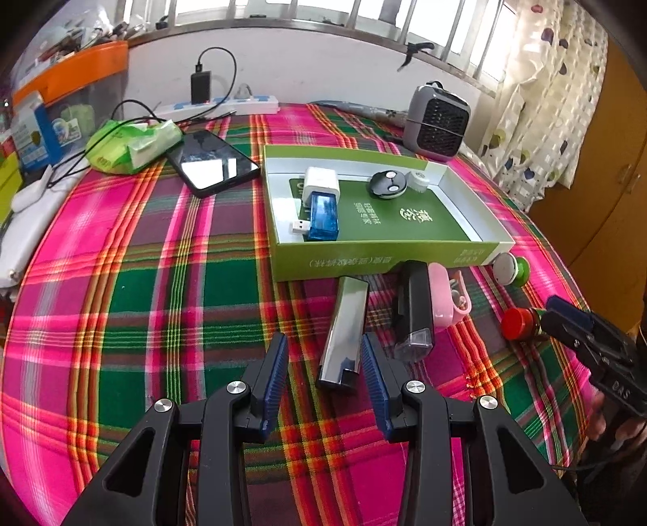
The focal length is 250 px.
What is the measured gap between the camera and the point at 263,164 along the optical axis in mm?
200

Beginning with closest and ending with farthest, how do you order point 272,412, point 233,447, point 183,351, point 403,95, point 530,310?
point 233,447 → point 272,412 → point 183,351 → point 530,310 → point 403,95

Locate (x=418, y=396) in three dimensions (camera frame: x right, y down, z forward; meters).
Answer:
(0.032, 0.040, 0.071)

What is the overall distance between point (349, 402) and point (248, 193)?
0.196 meters

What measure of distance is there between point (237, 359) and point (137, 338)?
2.69 inches

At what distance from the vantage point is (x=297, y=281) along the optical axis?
0.552 feet

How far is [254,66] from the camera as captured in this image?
15.60 inches

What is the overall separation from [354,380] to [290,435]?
0.045 metres

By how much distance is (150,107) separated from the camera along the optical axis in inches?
15.08

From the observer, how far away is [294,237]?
0.189 meters

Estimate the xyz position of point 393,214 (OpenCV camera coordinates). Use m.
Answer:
(0.071, -0.061, 0.236)

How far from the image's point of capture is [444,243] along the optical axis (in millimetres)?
169

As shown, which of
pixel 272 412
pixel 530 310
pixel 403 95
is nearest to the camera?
pixel 272 412

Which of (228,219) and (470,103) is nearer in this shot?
(228,219)

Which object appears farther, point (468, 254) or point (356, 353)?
point (468, 254)

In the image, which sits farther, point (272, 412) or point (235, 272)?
point (235, 272)

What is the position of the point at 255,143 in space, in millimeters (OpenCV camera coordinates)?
(-89, -175, 289)

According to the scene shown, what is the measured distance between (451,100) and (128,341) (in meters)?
0.498

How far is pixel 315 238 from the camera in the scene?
18.3 cm

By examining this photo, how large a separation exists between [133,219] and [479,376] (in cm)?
31.5

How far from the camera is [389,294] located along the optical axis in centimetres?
17.5

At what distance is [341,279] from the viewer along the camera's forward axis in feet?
0.544

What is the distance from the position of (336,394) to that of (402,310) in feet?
0.207
